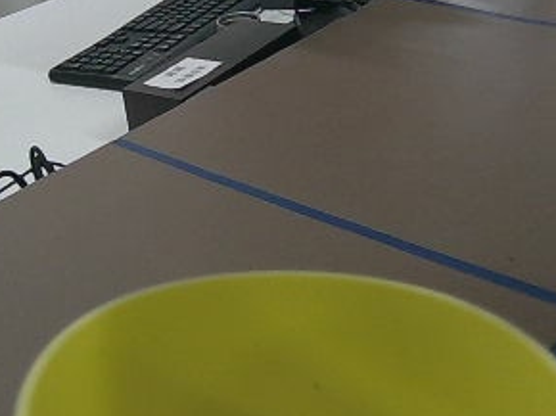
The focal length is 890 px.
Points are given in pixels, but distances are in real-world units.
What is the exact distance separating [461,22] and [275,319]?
783 mm

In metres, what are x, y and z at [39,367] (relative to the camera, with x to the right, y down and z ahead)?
(-0.033, 0.022, 0.125)

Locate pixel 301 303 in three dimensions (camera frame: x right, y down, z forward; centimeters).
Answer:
(0.4, 1.5, 14.8)

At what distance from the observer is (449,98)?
741 mm

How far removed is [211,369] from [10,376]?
1.228 ft

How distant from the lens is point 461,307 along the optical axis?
0.138 metres

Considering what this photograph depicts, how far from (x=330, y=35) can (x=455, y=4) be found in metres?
0.145

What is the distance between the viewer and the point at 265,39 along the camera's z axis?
101.0 centimetres

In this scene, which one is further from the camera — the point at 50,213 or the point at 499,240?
the point at 50,213

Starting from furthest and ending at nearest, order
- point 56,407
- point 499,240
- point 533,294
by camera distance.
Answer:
point 499,240 > point 533,294 > point 56,407

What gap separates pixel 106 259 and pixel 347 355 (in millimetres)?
448

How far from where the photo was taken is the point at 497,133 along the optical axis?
68.3 cm

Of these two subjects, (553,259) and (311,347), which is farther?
(553,259)

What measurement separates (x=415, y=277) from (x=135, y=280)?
0.170m

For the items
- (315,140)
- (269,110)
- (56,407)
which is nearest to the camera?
(56,407)

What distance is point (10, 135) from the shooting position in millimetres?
991

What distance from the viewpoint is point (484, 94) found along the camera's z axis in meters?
0.739

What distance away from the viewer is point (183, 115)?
0.756 meters

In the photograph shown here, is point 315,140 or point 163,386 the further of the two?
point 315,140

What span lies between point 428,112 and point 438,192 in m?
0.123

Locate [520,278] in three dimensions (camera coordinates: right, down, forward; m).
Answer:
(0.139, 0.040, 0.528)

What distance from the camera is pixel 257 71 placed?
0.823 metres

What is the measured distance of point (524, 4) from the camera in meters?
0.909
